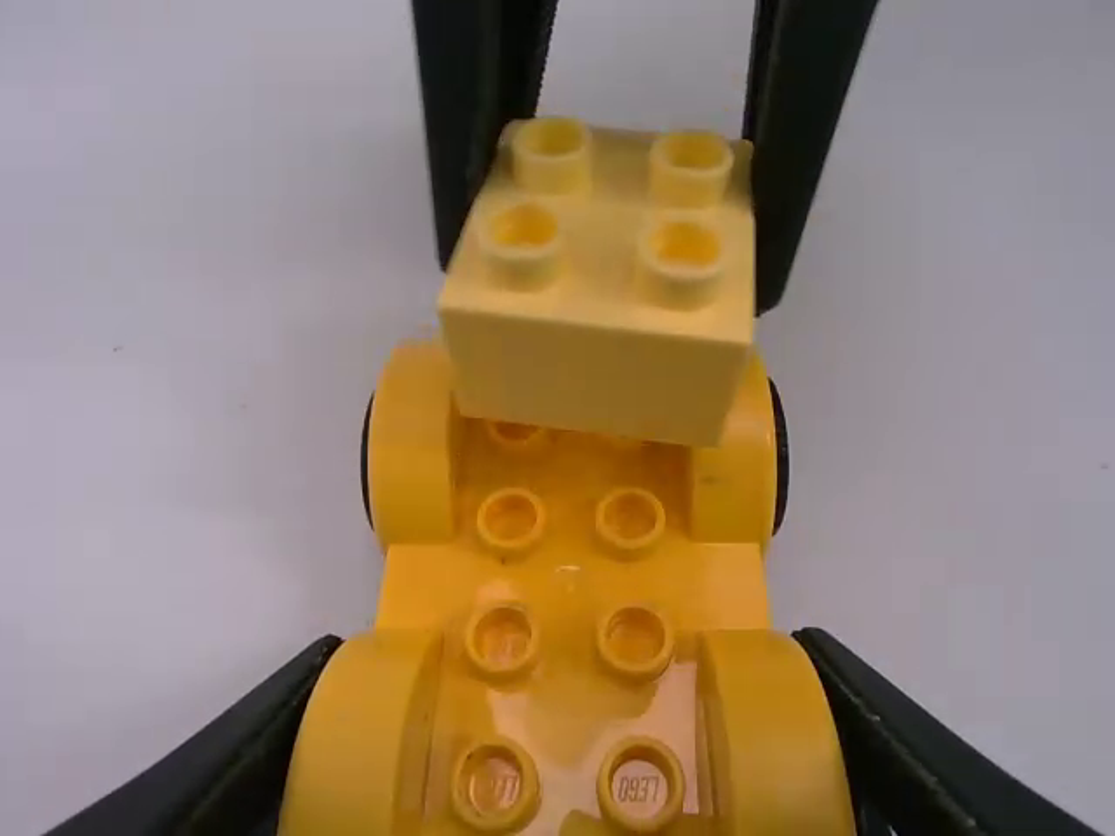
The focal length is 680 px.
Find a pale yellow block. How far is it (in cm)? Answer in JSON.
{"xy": [596, 357], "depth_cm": 7.3}
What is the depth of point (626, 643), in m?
0.087
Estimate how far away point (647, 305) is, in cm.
7.0
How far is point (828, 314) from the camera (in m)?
0.146
